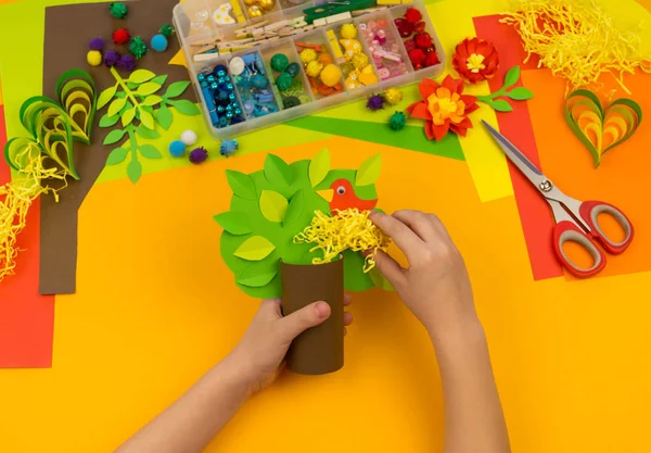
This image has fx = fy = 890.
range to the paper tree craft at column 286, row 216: 0.70 metres
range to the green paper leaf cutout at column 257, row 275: 0.70 metres
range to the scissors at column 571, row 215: 0.81 metres
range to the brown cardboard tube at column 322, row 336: 0.69 metres
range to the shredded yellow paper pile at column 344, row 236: 0.69 metres
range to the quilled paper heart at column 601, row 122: 0.83 metres
